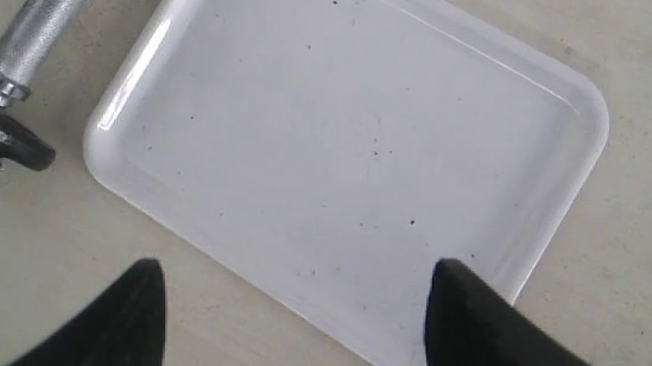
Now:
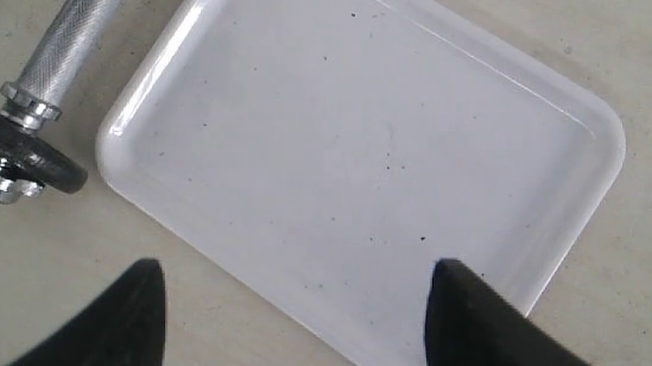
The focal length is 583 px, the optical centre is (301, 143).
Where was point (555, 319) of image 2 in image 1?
[554, 318]
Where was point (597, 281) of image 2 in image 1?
[597, 280]
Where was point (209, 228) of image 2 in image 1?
[209, 226]
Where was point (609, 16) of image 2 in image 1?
[611, 16]
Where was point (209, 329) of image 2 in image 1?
[209, 327]
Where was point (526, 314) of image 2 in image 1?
[526, 313]
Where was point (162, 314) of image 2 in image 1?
on the gripper
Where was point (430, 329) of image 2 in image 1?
on the gripper
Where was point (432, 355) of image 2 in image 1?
on the gripper
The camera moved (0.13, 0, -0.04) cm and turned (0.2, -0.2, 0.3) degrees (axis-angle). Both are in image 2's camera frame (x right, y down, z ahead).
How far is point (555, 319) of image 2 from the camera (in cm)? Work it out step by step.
In image 1: (554, 318)
Lens distortion: small
With the camera's turn undone = (554, 318) rotated by (-0.2, 0.2, -0.3) degrees = (558, 319)
Shift in x = 558 - 555 = 3 px, too small to triangulate
Estimated depth ~ 32.6 cm
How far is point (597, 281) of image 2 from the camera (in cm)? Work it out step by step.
In image 1: (597, 280)
Lens distortion: small
With the camera's turn undone = (597, 280) rotated by (-0.2, 0.2, -0.3) degrees = (601, 281)
Shift in x = 601 - 597 = 4 px, too small to triangulate
Estimated depth ~ 32.6 cm
